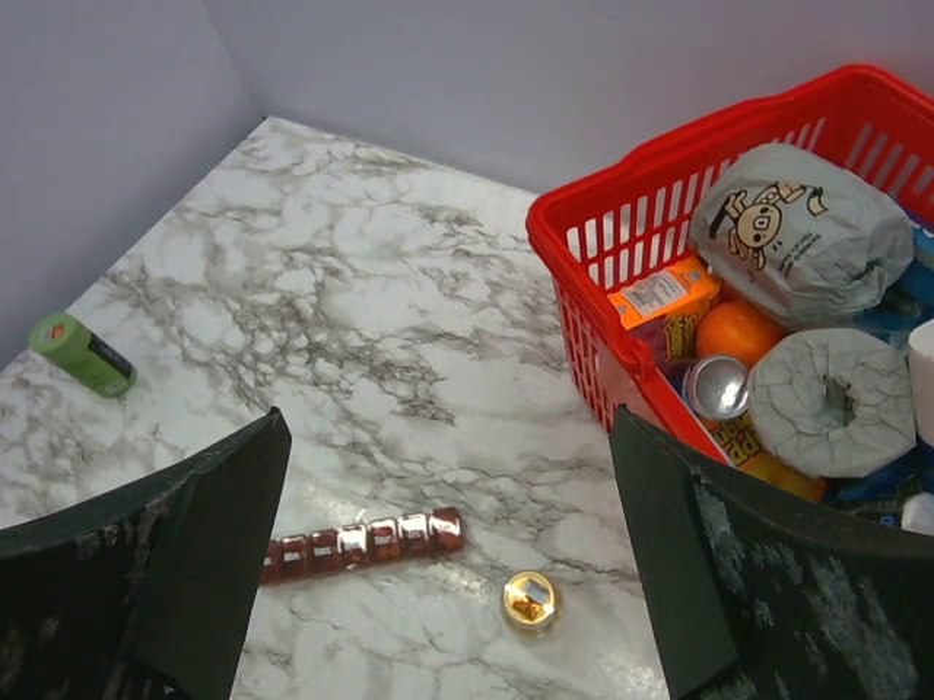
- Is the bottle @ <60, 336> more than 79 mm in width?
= no
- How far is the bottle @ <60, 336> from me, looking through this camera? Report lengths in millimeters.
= 586
